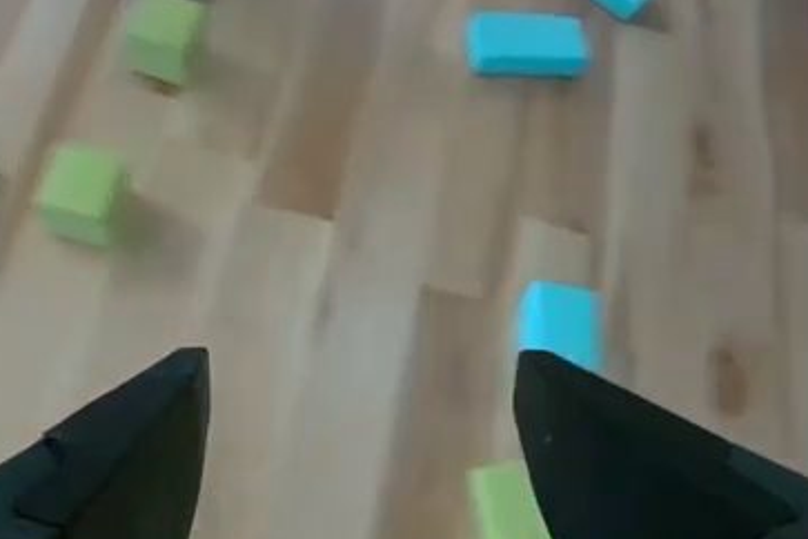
Quick one: is the yellow-green cube near (79, 199) under 0.01 meters wide? Reply YES or NO. Answer: NO
what depth is the yellow-green cube near (79, 199) at
(Unit: meters) Answer: 0.291 meters or so.
